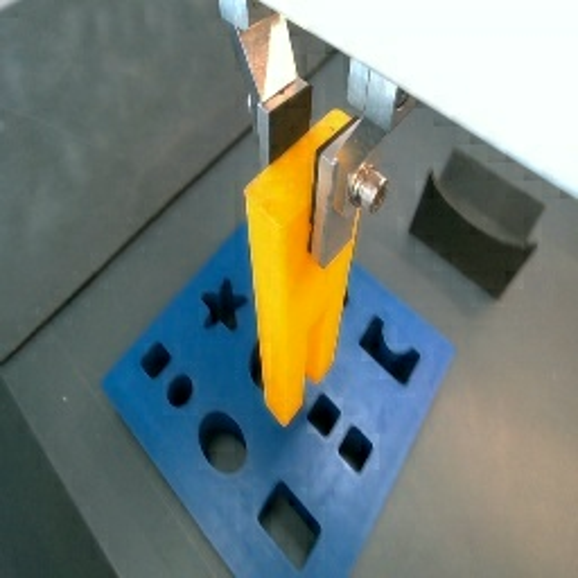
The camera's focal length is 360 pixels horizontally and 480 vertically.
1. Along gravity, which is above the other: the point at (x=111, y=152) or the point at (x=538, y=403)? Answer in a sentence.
The one that's higher is the point at (x=111, y=152).
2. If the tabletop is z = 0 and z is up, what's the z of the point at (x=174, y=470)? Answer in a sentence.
The point at (x=174, y=470) is 5.0 cm above the tabletop.
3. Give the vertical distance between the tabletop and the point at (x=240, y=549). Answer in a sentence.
Measured up from the tabletop, the point at (x=240, y=549) is at 4.9 cm.
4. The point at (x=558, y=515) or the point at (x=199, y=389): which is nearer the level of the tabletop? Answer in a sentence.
The one that's lower is the point at (x=558, y=515).
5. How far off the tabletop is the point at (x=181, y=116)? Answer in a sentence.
The point at (x=181, y=116) is 5.0 cm above the tabletop.
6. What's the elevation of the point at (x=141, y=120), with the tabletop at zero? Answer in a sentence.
The point at (x=141, y=120) is 6.7 cm above the tabletop.
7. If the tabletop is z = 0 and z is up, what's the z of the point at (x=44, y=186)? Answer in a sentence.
Measured up from the tabletop, the point at (x=44, y=186) is at 7.2 cm.
